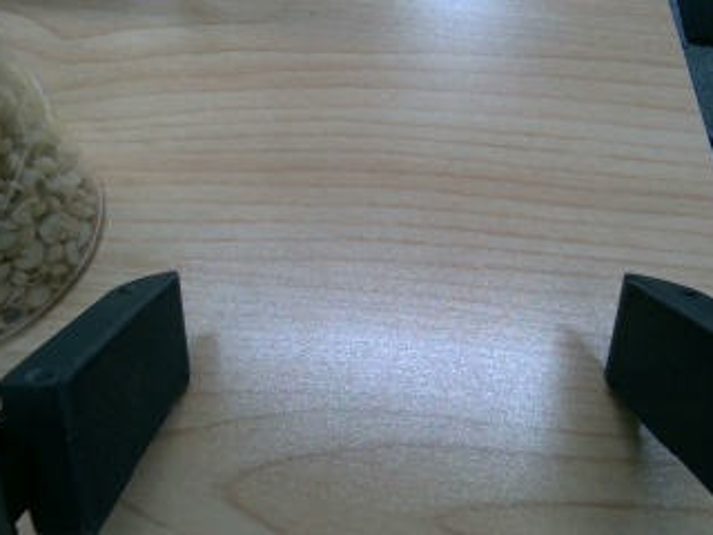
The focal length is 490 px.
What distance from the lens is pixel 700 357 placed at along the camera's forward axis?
7.0cm

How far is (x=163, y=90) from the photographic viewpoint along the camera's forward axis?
13.8 cm

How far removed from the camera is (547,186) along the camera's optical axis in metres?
0.122

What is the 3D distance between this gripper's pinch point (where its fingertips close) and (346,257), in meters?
0.015

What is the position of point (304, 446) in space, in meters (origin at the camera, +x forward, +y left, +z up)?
(0.093, 0.010, -0.035)

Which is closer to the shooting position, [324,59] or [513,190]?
[513,190]

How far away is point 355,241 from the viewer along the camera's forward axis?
11.5 centimetres

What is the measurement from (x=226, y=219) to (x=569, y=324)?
0.082m

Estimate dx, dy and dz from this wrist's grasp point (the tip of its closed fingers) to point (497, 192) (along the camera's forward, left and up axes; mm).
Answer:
(9, -27, 27)

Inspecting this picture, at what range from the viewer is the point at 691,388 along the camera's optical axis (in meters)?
0.072

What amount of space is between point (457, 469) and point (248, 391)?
4.4 centimetres

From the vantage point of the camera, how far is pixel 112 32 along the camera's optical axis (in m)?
0.150

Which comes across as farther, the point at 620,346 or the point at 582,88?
the point at 582,88

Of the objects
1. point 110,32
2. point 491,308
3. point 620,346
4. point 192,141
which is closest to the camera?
point 620,346

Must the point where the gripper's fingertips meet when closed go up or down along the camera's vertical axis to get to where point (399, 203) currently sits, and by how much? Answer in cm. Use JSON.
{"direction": "up", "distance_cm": 2.4}

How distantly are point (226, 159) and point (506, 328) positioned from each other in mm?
81

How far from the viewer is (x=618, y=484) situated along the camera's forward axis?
3.54 inches

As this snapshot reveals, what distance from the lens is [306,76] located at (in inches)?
5.54

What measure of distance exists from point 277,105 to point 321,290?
0.059 m

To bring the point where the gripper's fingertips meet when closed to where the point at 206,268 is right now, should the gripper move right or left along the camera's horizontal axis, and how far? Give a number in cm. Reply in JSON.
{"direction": "left", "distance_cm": 4.3}

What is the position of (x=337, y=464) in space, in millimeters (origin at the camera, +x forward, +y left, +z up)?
(91, 4, -37)

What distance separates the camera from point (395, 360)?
0.101 meters

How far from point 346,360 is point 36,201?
0.069 meters

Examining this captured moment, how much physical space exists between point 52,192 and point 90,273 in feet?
0.070

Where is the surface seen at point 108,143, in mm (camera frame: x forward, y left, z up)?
(129, 67, 33)

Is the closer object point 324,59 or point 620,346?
point 620,346

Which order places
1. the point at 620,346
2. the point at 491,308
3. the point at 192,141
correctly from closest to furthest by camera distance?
the point at 620,346, the point at 491,308, the point at 192,141
